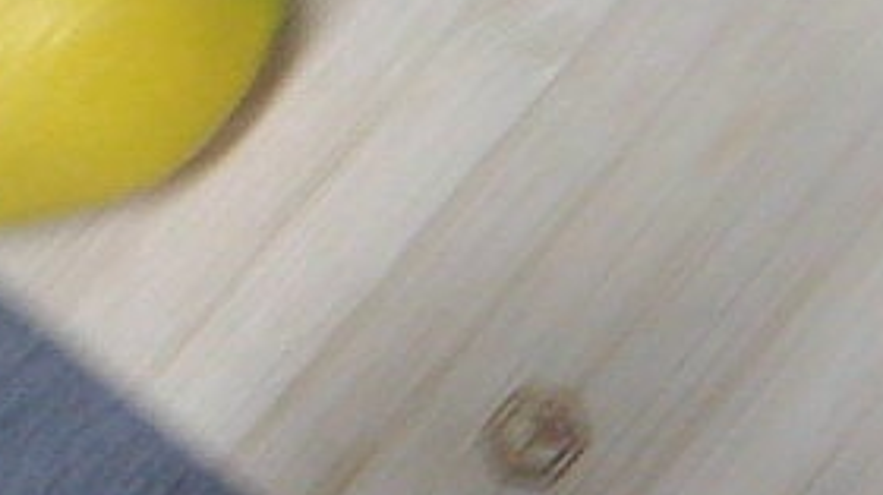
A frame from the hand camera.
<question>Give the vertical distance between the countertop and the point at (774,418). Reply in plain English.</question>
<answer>The point at (774,418) is 1.8 centimetres above the countertop.</answer>
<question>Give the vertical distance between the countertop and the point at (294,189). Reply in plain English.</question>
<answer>The point at (294,189) is 1.9 centimetres above the countertop.</answer>
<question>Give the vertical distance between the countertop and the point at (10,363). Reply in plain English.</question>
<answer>Relative to the countertop, the height of the point at (10,363) is 0.0 centimetres.</answer>
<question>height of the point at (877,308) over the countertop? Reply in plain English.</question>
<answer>The point at (877,308) is 1.8 centimetres above the countertop.</answer>
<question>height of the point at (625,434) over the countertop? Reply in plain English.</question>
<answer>Relative to the countertop, the height of the point at (625,434) is 1.9 centimetres.</answer>
